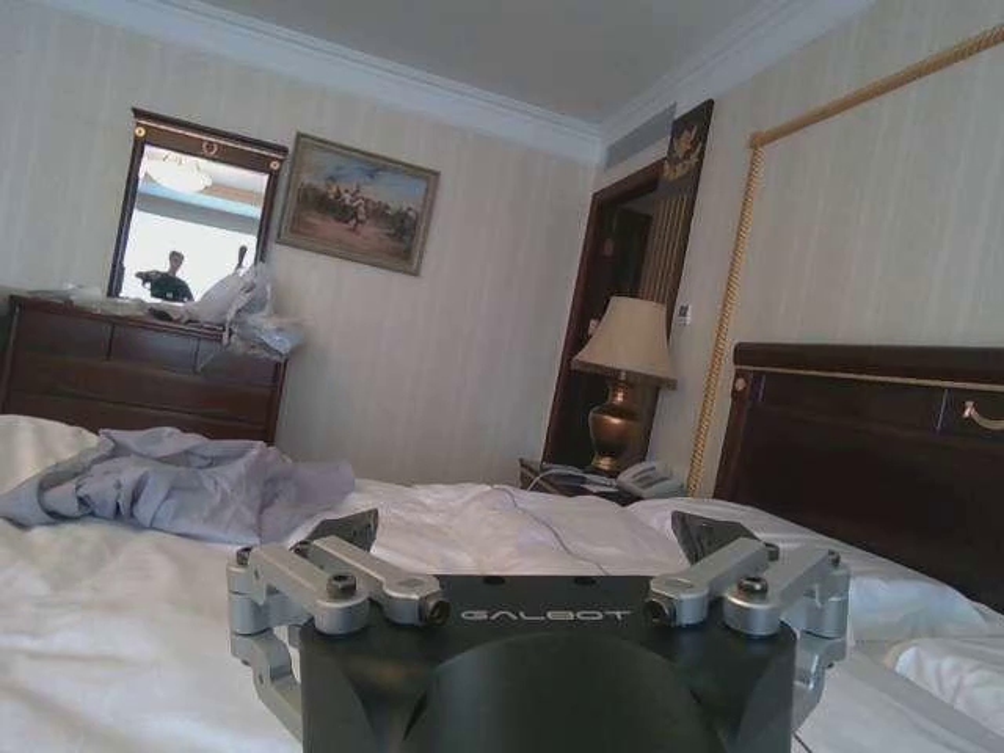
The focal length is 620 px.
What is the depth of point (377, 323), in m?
3.368
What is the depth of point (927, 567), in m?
1.333
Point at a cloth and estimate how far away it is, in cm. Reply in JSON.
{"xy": [165, 479], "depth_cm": 95.4}
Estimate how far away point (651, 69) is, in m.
2.847
